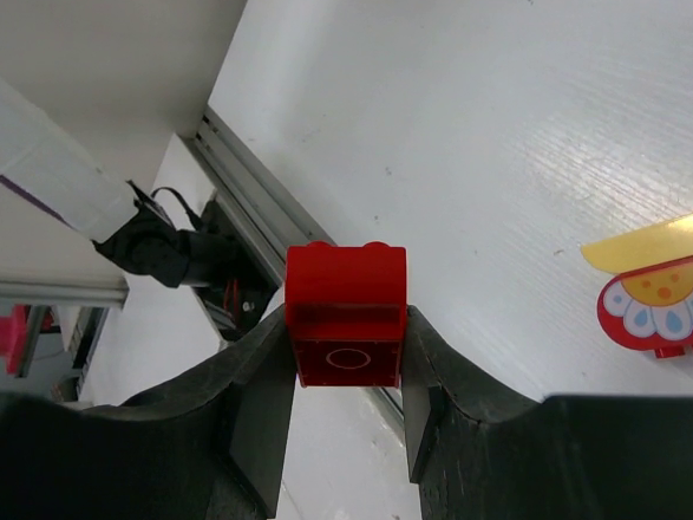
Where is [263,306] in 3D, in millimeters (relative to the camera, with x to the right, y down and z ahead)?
(-85, 48, 487)

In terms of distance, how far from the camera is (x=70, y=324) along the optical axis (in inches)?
42.02

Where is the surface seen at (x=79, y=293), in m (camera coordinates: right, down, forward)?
(-0.439, 0.055, 0.778)

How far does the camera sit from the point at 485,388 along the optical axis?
3.17 inches

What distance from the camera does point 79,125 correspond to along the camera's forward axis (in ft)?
2.167

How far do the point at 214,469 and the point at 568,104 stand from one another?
0.296 metres

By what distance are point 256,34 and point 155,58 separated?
167 millimetres

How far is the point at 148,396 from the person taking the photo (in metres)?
0.077

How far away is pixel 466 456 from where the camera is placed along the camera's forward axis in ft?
0.158

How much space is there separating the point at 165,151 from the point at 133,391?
38.2 centimetres

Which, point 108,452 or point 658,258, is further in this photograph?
point 658,258

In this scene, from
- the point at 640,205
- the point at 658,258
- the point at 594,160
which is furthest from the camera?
the point at 594,160

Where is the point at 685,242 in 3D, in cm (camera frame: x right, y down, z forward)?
(15.6, -0.8, 20.4)

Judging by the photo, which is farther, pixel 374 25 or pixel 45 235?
pixel 45 235

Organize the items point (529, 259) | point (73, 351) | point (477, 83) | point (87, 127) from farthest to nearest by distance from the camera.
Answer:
1. point (73, 351)
2. point (87, 127)
3. point (477, 83)
4. point (529, 259)

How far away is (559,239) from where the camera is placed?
0.278 m

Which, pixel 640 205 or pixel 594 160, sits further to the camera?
pixel 594 160

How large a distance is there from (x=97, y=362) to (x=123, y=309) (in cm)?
15.8

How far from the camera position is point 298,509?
16.72 inches

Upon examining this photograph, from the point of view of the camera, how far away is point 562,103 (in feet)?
0.937

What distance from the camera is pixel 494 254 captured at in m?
0.310

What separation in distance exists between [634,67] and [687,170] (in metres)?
0.070

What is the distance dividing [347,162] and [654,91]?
0.252 metres
